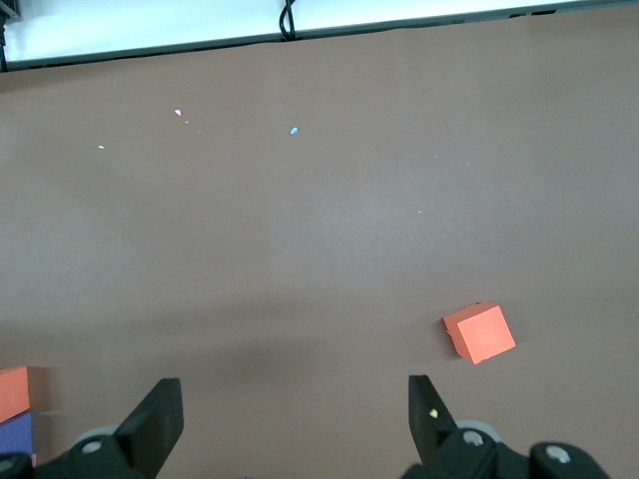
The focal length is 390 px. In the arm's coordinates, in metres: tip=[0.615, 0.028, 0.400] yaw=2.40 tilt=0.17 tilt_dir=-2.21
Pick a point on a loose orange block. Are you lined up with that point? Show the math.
Loose orange block: pixel (479, 331)
Where the gripper would land: (317, 296)
Gap right in the picture ≈ 0.215 m
Gap up in the picture ≈ -0.045 m
Picture right, in the arm's axes = (cos(yaw), sin(yaw)) = (cos(2.40), sin(2.40)) = (-0.737, 0.675)
Picture up, in the arm's axes = (-sin(yaw), cos(yaw)) = (-0.675, -0.737)
Move = gap right * picture right + gap up * picture up = 0.215 * (-0.737, 0.675) + (-0.045) * (-0.675, -0.737) = (-0.128, 0.178) m
Goal = tip + move = (0.615, 0.028) + (-0.128, 0.178) = (0.487, 0.206) m
Length of the move = sqrt((-0.128)^2 + 0.178^2) = 0.219 m
Lined up (within 0.02 m)? 0.219 >= 0.02, so no
